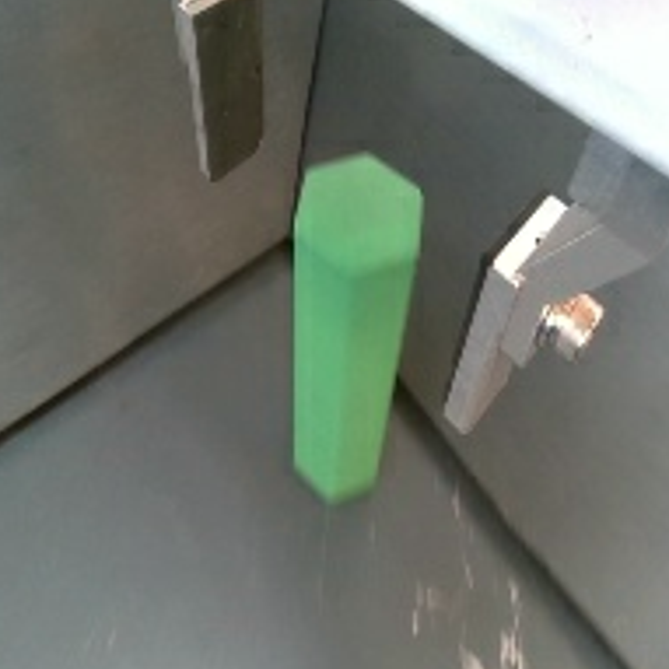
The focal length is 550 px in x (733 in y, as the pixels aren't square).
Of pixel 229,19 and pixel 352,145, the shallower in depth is pixel 229,19.
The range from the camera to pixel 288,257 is 299 mm.
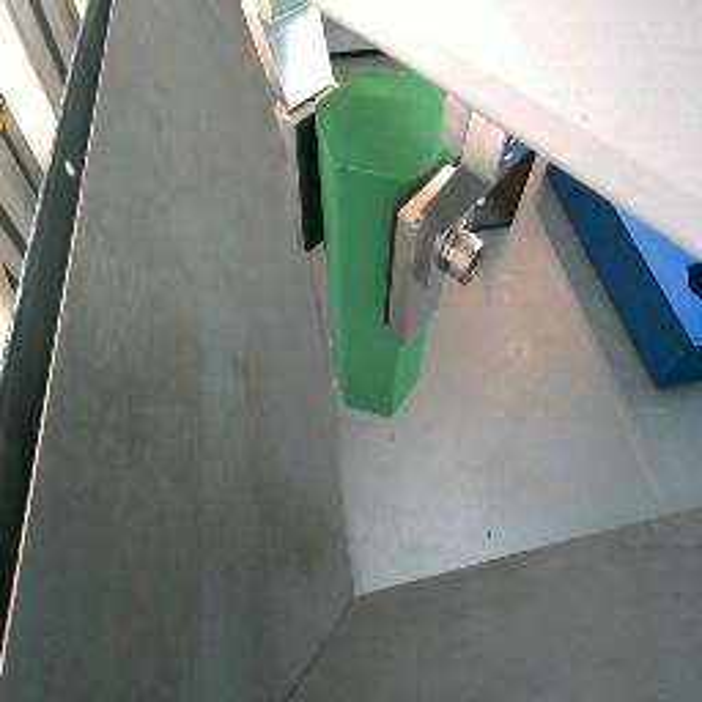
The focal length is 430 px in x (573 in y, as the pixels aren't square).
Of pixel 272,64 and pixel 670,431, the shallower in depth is pixel 272,64.
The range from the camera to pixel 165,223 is 293 mm.
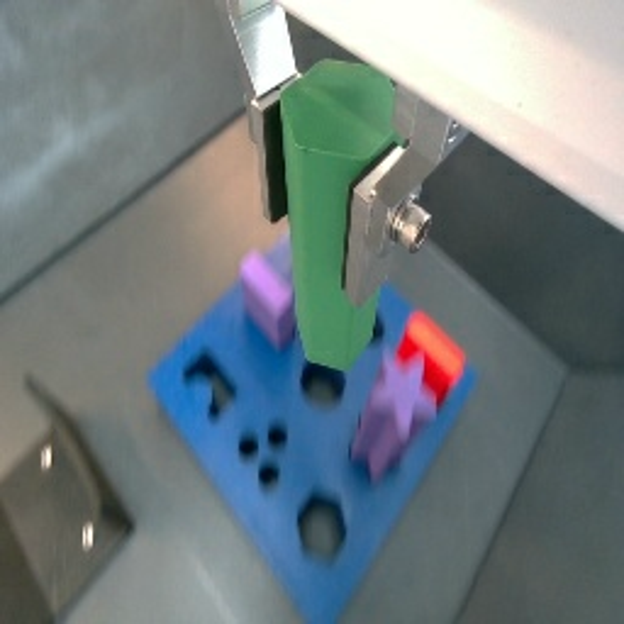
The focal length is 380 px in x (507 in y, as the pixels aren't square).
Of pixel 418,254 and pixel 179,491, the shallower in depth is pixel 179,491.
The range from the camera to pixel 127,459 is 379 mm.
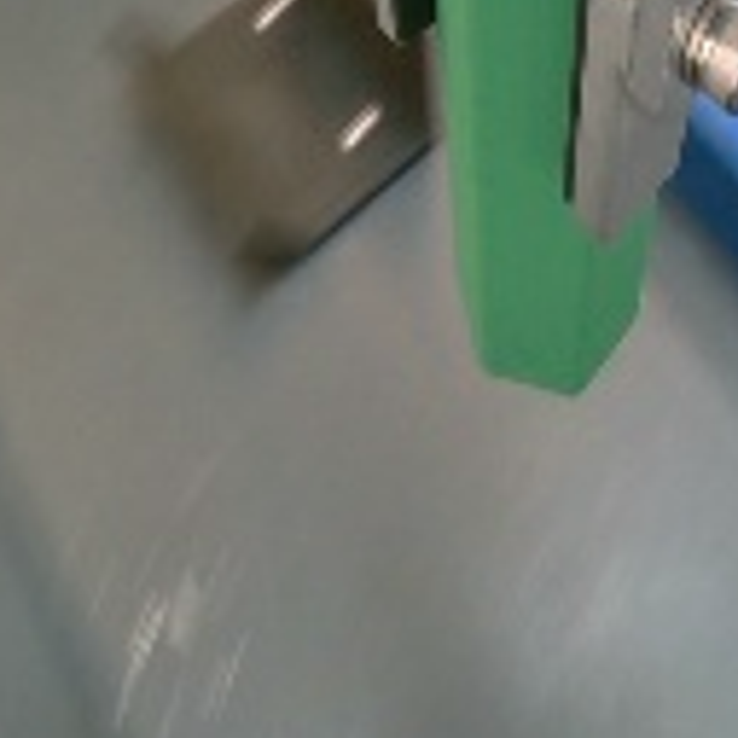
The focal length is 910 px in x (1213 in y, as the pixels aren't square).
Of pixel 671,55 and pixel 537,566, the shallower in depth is pixel 671,55.
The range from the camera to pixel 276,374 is 403 mm.
